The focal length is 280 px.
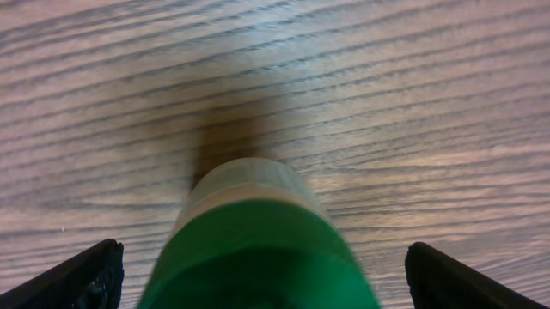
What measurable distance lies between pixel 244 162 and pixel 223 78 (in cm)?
4.1

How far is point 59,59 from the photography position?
12.4cm

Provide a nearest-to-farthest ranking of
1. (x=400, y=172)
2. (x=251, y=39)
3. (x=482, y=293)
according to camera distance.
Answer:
(x=482, y=293) → (x=251, y=39) → (x=400, y=172)

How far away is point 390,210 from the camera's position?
6.18 inches

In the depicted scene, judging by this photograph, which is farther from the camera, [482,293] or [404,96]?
[404,96]

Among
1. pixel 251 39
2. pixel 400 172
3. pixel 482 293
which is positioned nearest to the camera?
pixel 482 293

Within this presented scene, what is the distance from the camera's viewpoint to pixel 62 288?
6.7cm

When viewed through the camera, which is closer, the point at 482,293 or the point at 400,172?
the point at 482,293

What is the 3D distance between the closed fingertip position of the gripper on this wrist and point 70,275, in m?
0.06

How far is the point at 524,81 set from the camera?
0.15 m

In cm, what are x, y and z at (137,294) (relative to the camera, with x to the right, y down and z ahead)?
(-7.4, 7.8, 15.2)

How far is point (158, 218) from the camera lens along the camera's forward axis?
144 millimetres

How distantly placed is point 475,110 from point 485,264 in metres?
0.10

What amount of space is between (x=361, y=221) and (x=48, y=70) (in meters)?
0.17

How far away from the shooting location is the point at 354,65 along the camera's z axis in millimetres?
138

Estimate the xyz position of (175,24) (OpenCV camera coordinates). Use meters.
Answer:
(-0.044, -0.059, 0.126)

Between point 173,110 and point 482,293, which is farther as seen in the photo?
point 173,110

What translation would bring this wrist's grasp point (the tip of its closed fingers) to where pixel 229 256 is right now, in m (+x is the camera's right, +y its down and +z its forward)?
(-0.010, -0.011, -0.031)

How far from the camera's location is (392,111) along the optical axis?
145 millimetres

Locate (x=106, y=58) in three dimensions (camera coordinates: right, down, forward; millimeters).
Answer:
(-75, -43, 126)

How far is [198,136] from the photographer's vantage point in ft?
0.45

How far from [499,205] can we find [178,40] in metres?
0.20

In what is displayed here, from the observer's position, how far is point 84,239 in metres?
0.14

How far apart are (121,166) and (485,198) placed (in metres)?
0.20

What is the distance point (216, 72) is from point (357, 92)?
7.0 centimetres

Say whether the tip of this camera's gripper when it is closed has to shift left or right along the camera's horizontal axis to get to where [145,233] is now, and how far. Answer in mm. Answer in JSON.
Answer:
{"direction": "left", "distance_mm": 66}

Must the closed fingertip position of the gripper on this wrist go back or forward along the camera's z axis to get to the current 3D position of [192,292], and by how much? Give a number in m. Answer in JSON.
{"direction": "back", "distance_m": 0.034}
